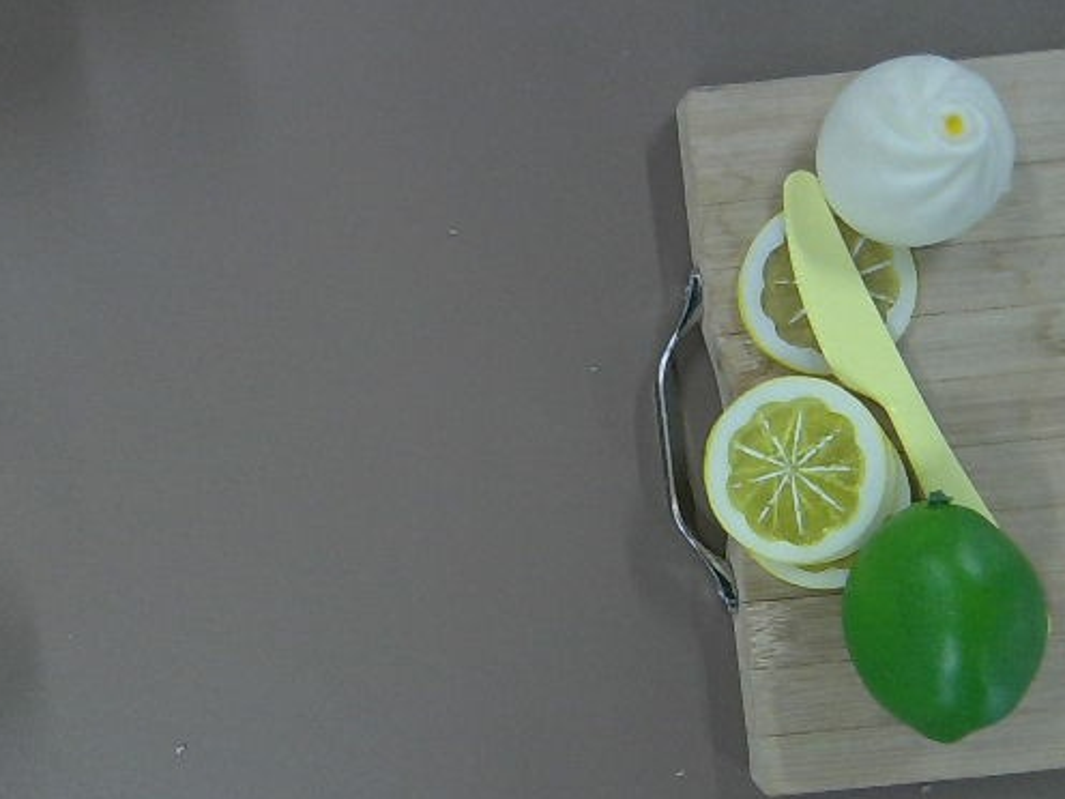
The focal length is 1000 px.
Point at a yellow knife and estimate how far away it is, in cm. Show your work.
Location: (855, 342)
Opposite edges: (837, 375), (894, 346)
Apparent size = sqrt((894 - 837)**2 + (375 - 346)**2) = 64 px
Actual size ~ 2.1 cm
Distance from the camera = focal length * actual size / apparent size = 1000 * 2.1 / 64 = 32.8 cm
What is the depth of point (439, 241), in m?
0.355
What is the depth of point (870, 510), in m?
0.315
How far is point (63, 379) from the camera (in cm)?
35.6
